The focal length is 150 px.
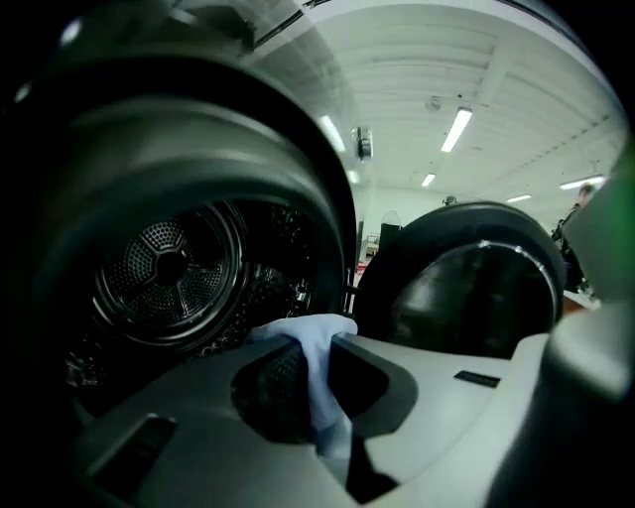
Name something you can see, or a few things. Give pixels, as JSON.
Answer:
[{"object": "cloth", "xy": [298, 330]}, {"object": "steel drum", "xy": [169, 269]}]

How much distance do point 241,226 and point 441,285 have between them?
0.598 meters

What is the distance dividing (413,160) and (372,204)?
2556 mm

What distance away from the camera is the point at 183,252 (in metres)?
0.403

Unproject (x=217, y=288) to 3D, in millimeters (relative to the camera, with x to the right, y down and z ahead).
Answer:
(-382, 122, 514)

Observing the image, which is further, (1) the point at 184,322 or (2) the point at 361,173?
(1) the point at 184,322

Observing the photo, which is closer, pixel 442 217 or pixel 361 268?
pixel 442 217

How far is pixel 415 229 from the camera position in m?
0.221

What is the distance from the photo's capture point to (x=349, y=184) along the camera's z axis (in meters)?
0.171

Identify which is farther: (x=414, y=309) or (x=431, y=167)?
(x=431, y=167)

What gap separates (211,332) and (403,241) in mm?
676

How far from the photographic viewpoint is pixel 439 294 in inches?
8.10

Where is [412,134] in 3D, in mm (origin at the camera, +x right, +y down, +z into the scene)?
(1934, -2478, 2206)

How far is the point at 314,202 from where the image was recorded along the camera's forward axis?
14.0 cm

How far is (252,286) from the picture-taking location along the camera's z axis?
0.555 metres

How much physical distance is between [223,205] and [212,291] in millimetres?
322

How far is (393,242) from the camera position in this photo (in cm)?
24.9

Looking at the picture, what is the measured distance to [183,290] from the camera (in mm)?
407
